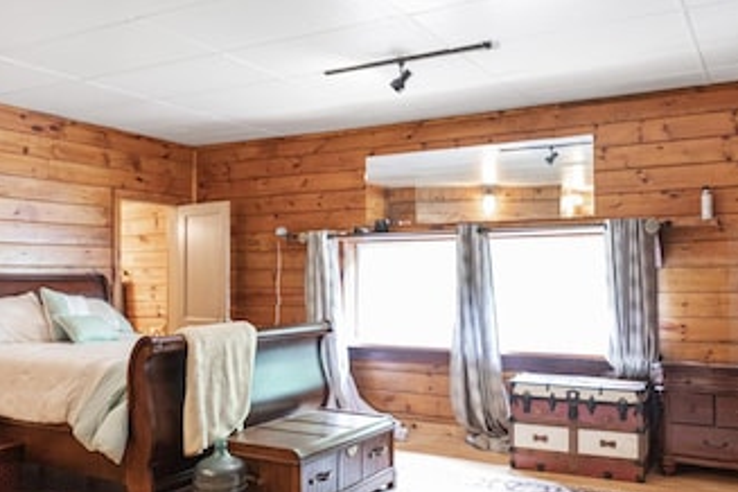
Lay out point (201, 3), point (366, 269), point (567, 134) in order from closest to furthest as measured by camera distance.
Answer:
1. point (201, 3)
2. point (567, 134)
3. point (366, 269)

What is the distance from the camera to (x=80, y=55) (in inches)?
157

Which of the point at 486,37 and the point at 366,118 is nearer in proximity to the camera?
the point at 486,37

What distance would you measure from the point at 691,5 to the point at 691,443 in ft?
8.45

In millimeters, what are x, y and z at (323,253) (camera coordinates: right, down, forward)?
(-371, 71, 5888)

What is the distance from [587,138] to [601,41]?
1.34 meters

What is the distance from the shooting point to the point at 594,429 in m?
4.30

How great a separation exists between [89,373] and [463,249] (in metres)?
2.81

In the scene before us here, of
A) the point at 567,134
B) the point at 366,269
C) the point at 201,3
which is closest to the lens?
the point at 201,3

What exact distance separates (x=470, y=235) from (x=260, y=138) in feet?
7.38

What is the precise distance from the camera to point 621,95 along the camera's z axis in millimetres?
4827

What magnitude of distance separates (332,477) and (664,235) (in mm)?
2750

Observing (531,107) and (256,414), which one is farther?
(531,107)

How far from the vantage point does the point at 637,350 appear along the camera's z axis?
4.61 metres

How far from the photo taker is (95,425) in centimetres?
356

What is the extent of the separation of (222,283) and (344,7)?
3.39 meters

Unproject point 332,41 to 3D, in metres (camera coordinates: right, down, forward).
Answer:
(-0.19, -1.08, 3.74)

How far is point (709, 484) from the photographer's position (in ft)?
13.5

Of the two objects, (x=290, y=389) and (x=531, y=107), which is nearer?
(x=290, y=389)

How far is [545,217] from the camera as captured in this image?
5158 mm

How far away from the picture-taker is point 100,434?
11.5 feet

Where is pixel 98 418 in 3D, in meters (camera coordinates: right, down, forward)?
(-1.37, 0.88, 3.57)

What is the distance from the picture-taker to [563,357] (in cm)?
503
